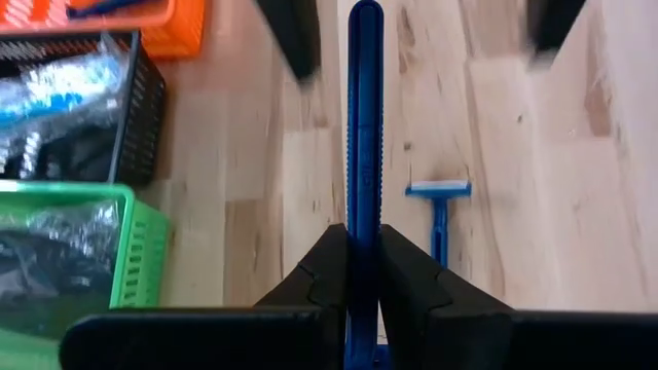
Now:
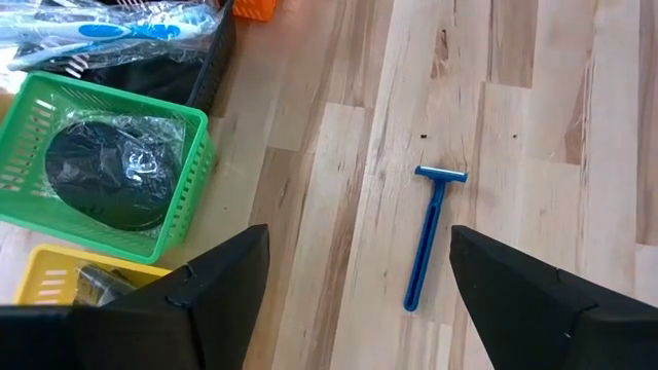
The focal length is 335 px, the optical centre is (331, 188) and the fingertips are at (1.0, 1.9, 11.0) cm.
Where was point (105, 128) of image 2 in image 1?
[18, 236]
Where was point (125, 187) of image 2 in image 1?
[63, 293]
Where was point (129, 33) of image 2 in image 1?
[22, 114]
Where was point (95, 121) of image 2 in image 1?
[2, 230]
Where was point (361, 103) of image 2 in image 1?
[324, 122]
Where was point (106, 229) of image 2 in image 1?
[55, 348]
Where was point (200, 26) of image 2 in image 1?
[105, 83]
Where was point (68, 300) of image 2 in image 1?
out of view
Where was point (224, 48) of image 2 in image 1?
[151, 99]
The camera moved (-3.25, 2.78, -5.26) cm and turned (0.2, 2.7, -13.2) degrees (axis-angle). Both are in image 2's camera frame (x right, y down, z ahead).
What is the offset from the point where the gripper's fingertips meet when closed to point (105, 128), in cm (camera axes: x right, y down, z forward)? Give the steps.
Same point in image 1: (18, 236)
Lens distortion: small
Corrected for the turn = (18, 236) rotated by (-0.2, -2.7, 13.2) degrees = (-16, 161)
Disparity in x = -16 - 105 = -121 px
Pixels from centre = -16 - 331 = -347 px
Depth = (focal length · move right - pixels from centre · move ahead) / disparity = (335 · (-3.25) - (-347) · (-5.26)) / (-121) = (-1088.75 - 1825.22) / (-121) = -2913.97 / (-121) = 24.1 cm
Right of the camera ≈ -16.5 cm
Down from the camera ≈ -4.3 cm
From the fingertips = (right, down, depth) - fingertips = (-16.5, -4.3, 24.1) - (1.0, 1.9, 11.0) = (-17.5, -6.2, 13.1) cm
Between the fingers? no
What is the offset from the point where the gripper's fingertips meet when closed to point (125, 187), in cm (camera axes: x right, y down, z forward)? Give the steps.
Same point in image 1: (63, 293)
Lens distortion: small
Corrected for the turn = (63, 293) rotated by (-0.2, -2.7, 13.2) degrees = (18, 230)
Disparity in x = 18 - 125 = -107 px
Pixels from centre = 18 - 331 = -313 px
Depth = (focal length · move right - pixels from centre · move ahead) / disparity = (335 · (-3.25) - (-313) · (-5.26)) / (-107) = (-1088.75 - 1646.38) / (-107) = -2735.13 / (-107) = 25.6 cm
Right of the camera ≈ -15.9 cm
Down from the camera ≈ 0.0 cm
From the fingertips = (right, down, depth) - fingertips = (-15.9, 0.0, 25.6) - (1.0, 1.9, 11.0) = (-16.9, -1.9, 14.6) cm
Between the fingers? no
